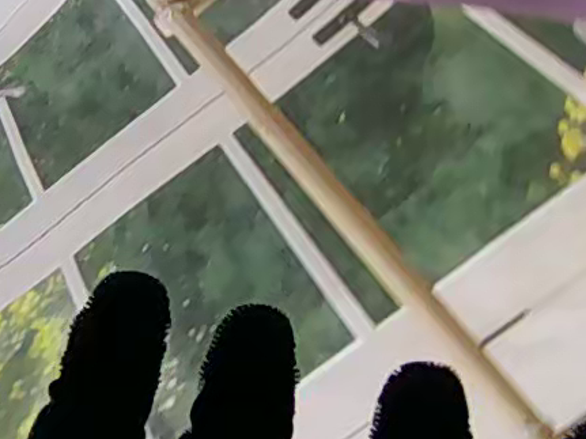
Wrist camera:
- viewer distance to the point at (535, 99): 57.8cm
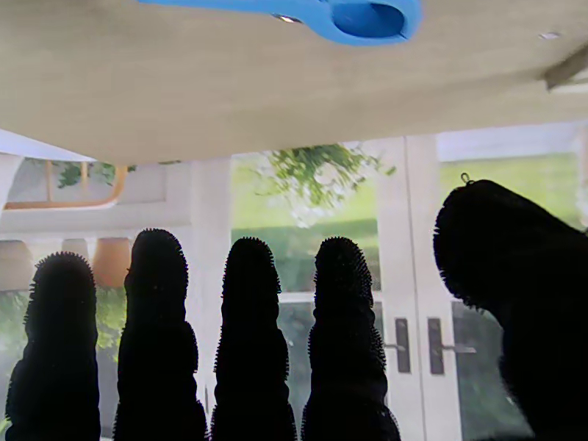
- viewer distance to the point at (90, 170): 63.2cm
